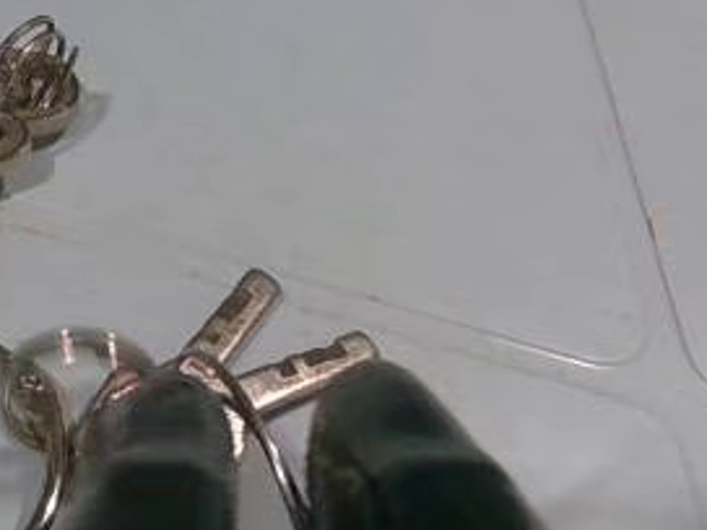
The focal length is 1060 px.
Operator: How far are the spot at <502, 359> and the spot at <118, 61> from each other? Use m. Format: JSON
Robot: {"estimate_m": 0.071}
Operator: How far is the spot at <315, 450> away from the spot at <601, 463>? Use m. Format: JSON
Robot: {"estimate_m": 0.045}
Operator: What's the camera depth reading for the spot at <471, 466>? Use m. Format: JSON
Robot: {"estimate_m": 0.083}
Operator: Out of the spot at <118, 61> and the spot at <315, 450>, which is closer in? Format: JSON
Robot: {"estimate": "spot at <315, 450>"}
